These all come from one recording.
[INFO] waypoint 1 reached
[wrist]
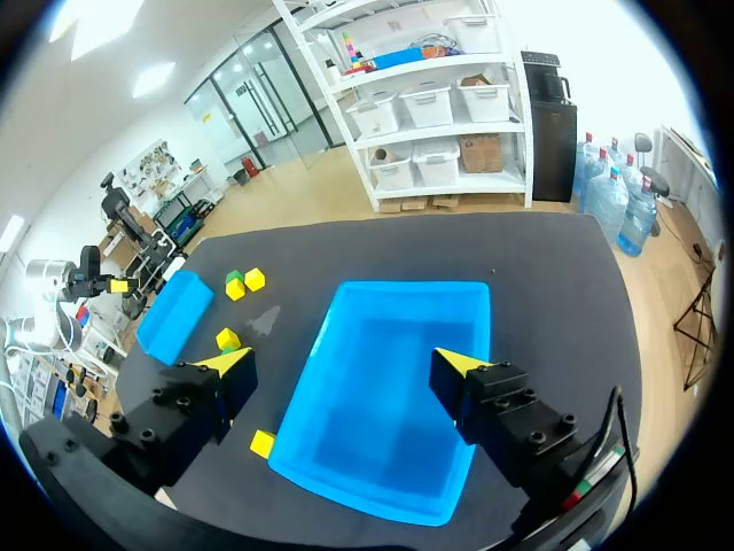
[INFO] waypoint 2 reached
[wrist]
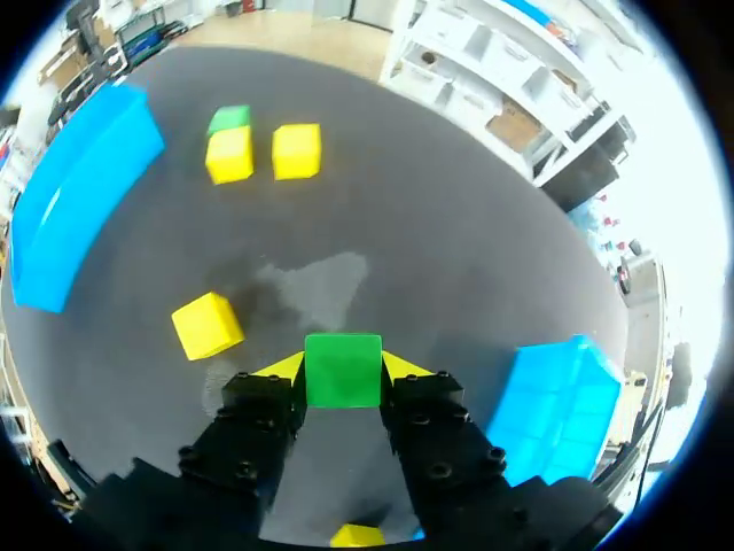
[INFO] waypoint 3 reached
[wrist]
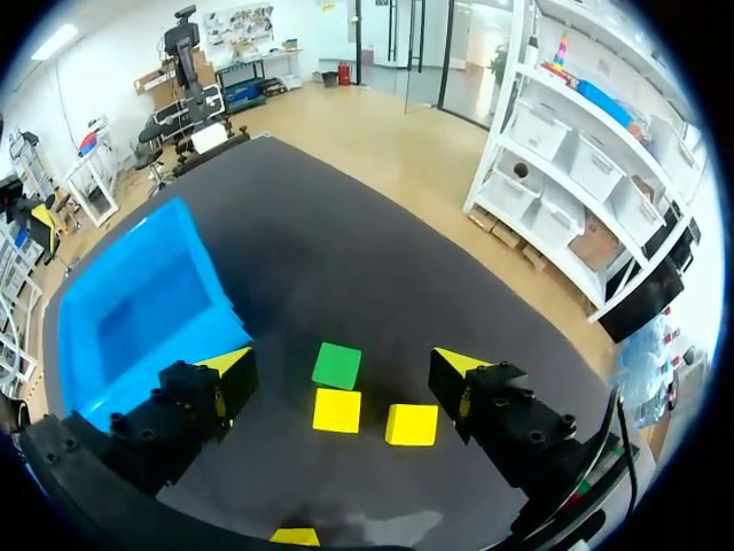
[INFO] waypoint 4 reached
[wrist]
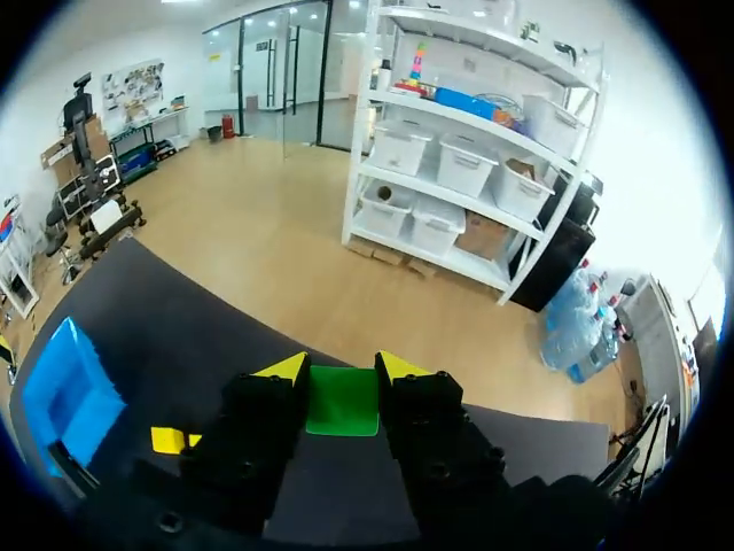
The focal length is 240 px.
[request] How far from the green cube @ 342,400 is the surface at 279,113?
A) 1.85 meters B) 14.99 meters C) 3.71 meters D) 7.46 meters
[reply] C)
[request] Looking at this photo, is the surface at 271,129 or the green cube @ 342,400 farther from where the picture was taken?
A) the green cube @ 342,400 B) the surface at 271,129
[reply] B)
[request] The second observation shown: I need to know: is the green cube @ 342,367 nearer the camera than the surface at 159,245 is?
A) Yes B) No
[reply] A)
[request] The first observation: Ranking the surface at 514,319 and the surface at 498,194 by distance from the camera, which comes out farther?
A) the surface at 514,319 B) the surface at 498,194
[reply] B)
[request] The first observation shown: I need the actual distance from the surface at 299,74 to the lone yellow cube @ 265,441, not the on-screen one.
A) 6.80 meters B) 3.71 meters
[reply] B)
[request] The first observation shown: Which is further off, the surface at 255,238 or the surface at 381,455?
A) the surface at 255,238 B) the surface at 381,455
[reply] A)
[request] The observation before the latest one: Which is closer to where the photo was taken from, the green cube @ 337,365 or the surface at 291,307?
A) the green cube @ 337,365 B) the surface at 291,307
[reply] A)
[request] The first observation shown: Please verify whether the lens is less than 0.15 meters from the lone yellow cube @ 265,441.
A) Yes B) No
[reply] B)
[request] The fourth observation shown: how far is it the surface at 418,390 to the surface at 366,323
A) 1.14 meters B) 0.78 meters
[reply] A)
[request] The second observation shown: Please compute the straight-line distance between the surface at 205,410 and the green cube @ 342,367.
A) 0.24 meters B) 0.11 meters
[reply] B)
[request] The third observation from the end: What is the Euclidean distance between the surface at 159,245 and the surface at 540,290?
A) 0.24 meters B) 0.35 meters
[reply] B)
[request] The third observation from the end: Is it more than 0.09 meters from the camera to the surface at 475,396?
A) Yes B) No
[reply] A)
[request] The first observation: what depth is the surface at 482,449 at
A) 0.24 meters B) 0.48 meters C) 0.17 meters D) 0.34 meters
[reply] C)
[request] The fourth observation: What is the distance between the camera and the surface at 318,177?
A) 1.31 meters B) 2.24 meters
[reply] B)
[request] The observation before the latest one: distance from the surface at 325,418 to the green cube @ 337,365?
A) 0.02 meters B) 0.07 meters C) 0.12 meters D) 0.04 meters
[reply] D)
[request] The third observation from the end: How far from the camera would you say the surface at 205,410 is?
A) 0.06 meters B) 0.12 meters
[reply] B)
